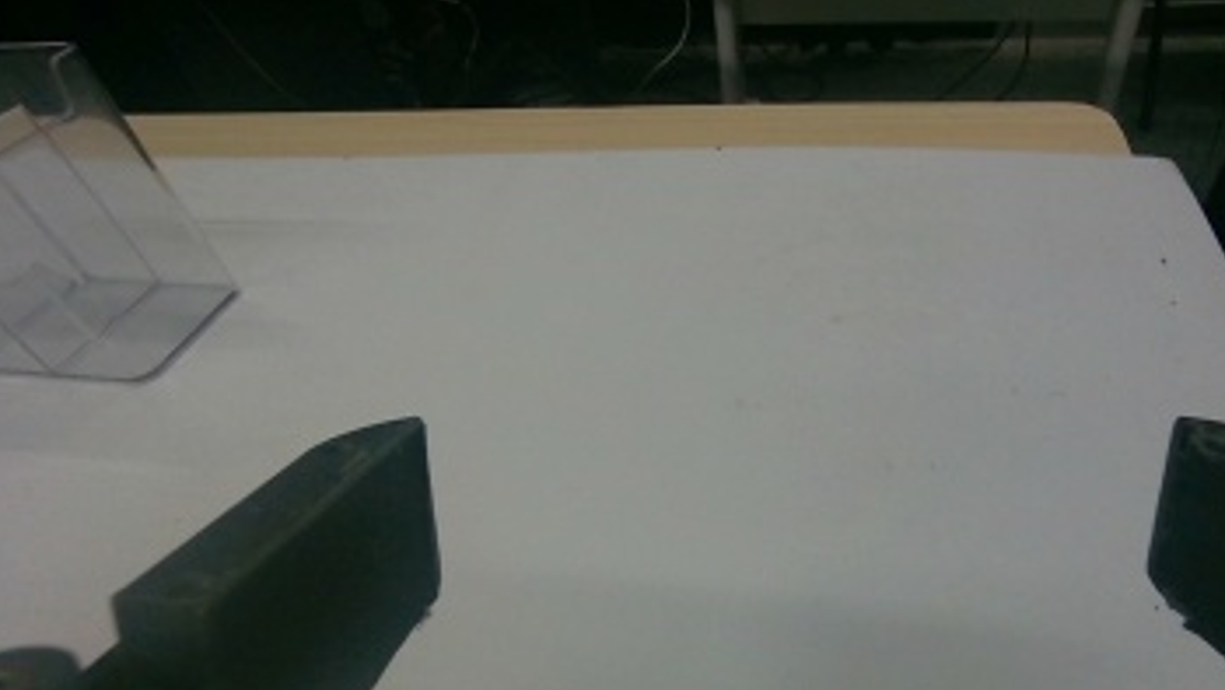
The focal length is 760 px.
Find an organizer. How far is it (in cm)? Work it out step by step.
Position in the image: (75, 243)
Opposite edges: (108, 92), (108, 380)
Apparent size = 380 - 92 = 288 px
Actual size ≈ 10.1 cm
Distance from the camera = focal length × actual size / apparent size = 760 × 10.1 / 288 = 26.7 cm
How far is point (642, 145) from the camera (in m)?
0.417
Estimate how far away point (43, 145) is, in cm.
25.1
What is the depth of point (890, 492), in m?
0.218
